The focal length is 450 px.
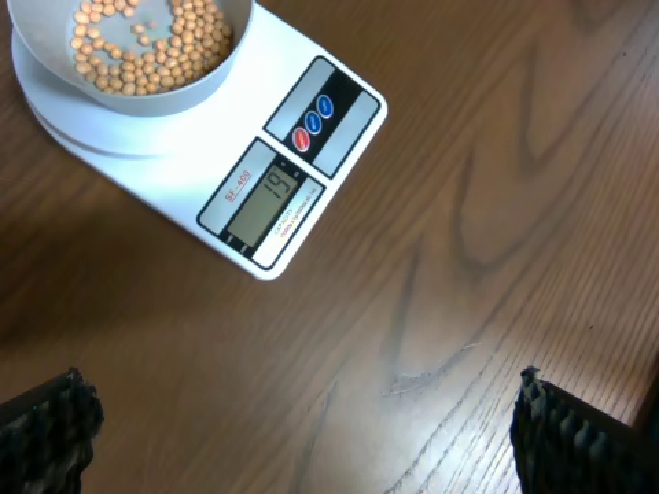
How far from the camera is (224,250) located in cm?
26.7

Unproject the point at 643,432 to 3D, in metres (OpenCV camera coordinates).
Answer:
(0.219, 0.130, 0.319)

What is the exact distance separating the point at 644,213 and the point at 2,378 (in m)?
0.457

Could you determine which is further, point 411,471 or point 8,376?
point 411,471

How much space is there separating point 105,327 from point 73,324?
0.019 metres

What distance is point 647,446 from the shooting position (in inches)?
2.71

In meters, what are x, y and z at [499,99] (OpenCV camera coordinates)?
(0.129, -0.113, 0.345)

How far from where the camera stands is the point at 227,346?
0.907ft

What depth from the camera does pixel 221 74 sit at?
0.228 meters

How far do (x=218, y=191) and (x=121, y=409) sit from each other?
0.468 feet

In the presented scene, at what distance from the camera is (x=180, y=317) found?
0.274m

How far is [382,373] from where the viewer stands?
0.957 ft

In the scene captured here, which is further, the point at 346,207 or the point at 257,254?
the point at 346,207

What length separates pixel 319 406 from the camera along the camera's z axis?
0.280m

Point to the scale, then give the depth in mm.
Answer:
(278,192), 281 mm

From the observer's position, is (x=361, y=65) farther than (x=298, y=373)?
Yes

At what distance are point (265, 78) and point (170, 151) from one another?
79 millimetres

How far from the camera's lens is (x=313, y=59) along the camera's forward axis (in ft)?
0.975
